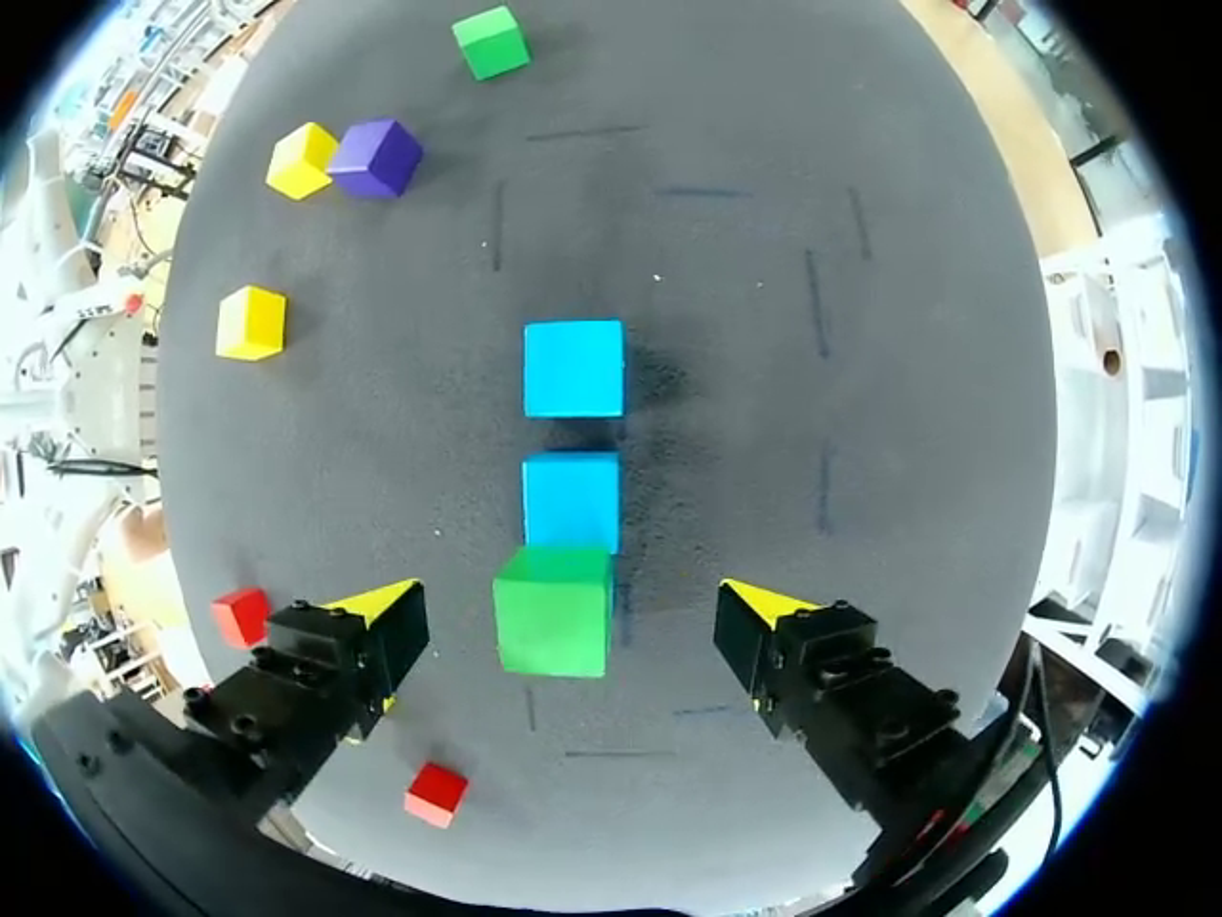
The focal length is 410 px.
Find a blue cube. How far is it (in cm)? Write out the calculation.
Position in the image: (575, 358)
Edge pixels: (526, 368), (623, 368)
Span in the image = 623 − 526 = 97 px
Actual span ≈ 3.0 cm
Depth = focal length × actual span ÷ span in the image = 410 × 3.0 ÷ 97 = 12.7 cm
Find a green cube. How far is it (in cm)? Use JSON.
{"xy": [554, 593], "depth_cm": 9.6}
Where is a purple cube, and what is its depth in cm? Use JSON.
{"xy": [375, 161], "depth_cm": 12.5}
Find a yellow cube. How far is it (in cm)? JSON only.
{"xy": [302, 153], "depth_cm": 12.8}
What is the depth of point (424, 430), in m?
0.160
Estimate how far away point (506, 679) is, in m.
0.166
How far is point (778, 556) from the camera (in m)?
0.148
